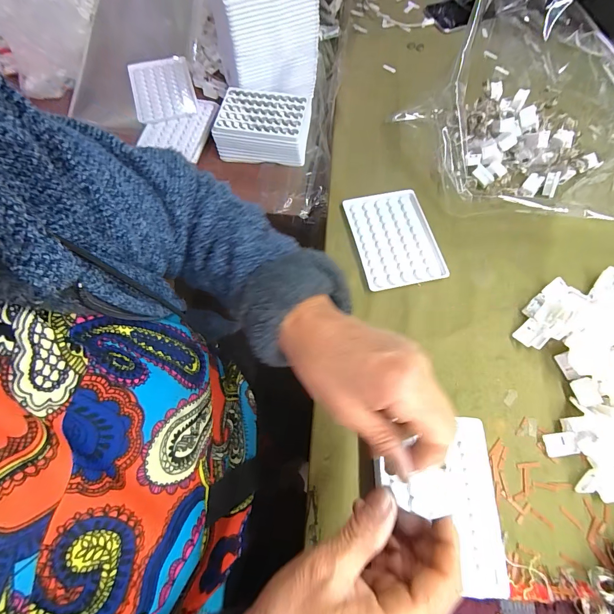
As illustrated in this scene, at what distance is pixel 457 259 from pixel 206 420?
32.6cm

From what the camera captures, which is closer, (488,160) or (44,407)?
(44,407)

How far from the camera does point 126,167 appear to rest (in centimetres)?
26.7

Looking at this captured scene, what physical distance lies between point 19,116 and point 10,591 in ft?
0.80

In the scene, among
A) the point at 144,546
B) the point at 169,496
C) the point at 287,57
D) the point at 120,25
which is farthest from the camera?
the point at 120,25

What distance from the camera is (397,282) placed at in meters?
0.39

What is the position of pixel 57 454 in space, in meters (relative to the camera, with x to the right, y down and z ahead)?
(-0.131, 0.078, 0.179)

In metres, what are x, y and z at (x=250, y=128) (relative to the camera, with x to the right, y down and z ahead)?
(-0.078, -0.249, 0.476)

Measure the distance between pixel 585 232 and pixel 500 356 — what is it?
21.4 cm

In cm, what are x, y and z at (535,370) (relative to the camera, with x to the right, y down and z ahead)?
(23.8, 6.6, 35.5)

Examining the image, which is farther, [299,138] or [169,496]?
[299,138]

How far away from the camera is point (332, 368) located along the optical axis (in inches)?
8.22

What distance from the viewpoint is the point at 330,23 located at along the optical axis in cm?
58.9

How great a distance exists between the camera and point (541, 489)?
31.2 cm

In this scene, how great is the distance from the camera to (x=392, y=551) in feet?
0.73

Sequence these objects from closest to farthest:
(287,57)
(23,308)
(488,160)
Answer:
(23,308) → (488,160) → (287,57)

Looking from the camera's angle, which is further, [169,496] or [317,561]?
[169,496]

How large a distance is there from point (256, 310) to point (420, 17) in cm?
64.6

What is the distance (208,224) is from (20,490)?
0.22 meters

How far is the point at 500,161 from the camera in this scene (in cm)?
44.0

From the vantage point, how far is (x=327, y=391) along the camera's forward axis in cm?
21.4

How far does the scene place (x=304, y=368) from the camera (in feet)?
0.74

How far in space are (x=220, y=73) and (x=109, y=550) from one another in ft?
2.21
